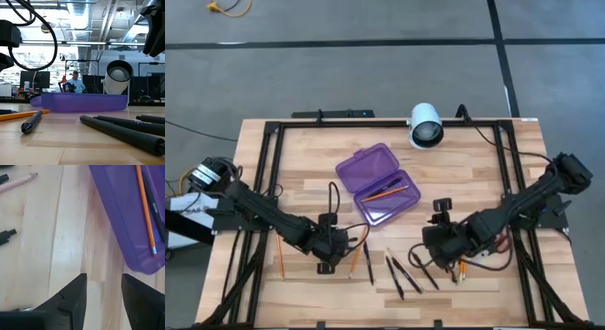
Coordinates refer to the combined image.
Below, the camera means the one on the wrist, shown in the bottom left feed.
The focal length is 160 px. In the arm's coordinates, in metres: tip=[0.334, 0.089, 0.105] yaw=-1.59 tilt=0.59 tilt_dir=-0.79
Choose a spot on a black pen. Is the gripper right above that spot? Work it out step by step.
Black pen: at (158, 220)
Spot straight below the gripper: (60, 269)
Offset right in the image ≈ 0.188 m
Offset up in the image ≈ 0.092 m
Image right, in the arm's axes = (cos(yaw), sin(yaw)) = (cos(-1.59), sin(-1.59)) = (-0.019, -1.000)
Image up, in the arm's axes = (-sin(yaw), cos(yaw)) = (1.000, -0.019)
Move = offset right × image right + offset up × image up = 0.188 × (-0.019, -1.000) + 0.092 × (1.000, -0.019) = (0.088, -0.190) m
Goal = tip + move = (0.334, 0.089) + (0.088, -0.190) = (0.422, -0.101) m
Length of the move = √(0.088² + (-0.190)²) = 0.209 m
Lined up (within 0.02 m)? 0.209 ≥ 0.02, so no
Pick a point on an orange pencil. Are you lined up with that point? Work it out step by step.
Orange pencil: at (145, 208)
Spot straight below the gripper: (60, 269)
Offset right in the image ≈ 0.157 m
Offset up in the image ≈ 0.110 m
Image right, in the arm's axes = (cos(yaw), sin(yaw)) = (cos(-1.59), sin(-1.59)) = (-0.019, -1.000)
Image up, in the arm's axes = (-sin(yaw), cos(yaw)) = (1.000, -0.019)
Move = offset right × image right + offset up × image up = 0.157 × (-0.019, -1.000) + 0.110 × (1.000, -0.019) = (0.107, -0.159) m
Goal = tip + move = (0.334, 0.089) + (0.107, -0.159) = (0.441, -0.070) m
Length of the move = √(0.107² + (-0.159)²) = 0.192 m
Lined up (within 0.02 m)? 0.192 ≥ 0.02, so no
